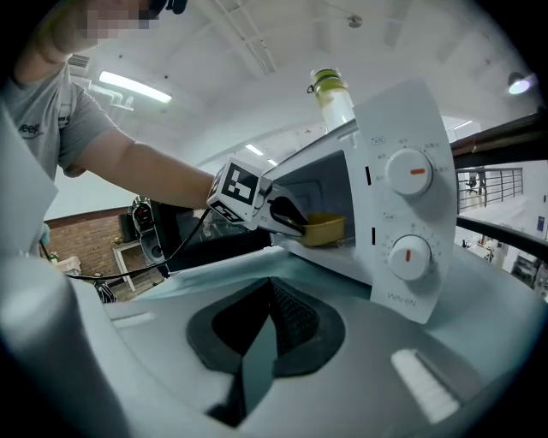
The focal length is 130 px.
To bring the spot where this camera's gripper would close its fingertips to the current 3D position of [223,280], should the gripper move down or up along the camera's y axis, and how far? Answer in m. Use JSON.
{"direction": "down", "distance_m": 0.117}

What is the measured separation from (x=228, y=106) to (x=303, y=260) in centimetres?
324.1

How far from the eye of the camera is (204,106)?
7.549 ft

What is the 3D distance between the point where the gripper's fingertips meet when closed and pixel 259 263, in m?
0.290

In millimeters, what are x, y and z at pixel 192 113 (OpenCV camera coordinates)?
(-1839, -2395, 2310)

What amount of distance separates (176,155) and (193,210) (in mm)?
3921

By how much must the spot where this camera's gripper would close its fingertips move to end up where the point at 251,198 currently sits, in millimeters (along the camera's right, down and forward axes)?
(-23, -80, 97)

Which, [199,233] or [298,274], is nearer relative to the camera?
[298,274]

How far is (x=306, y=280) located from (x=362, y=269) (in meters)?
0.124

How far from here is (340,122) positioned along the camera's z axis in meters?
0.185

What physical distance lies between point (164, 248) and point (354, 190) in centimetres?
50.4

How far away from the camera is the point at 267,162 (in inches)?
224.30

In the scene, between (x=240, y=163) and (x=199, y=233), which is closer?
(x=240, y=163)

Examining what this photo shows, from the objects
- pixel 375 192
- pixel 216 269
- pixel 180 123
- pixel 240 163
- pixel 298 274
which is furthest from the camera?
pixel 180 123

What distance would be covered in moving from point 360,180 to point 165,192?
278mm

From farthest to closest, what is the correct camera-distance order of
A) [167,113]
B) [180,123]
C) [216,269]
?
[180,123], [167,113], [216,269]

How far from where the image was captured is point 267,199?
0.249 meters

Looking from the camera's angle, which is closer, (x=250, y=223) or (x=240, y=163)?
(x=240, y=163)

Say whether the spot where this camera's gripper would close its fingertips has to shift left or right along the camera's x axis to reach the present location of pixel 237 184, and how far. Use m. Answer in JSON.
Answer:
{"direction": "left", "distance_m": 0.042}

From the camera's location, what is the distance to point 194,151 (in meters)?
2.752

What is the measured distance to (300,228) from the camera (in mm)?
269

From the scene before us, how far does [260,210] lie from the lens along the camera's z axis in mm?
240

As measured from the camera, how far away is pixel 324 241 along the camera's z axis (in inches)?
10.39

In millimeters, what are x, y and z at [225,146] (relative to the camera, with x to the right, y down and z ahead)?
(-935, -1427, 2457)

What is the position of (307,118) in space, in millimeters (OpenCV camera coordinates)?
(641, -1647, 1870)

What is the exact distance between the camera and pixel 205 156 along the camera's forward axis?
266.6 cm

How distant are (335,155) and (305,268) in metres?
0.257
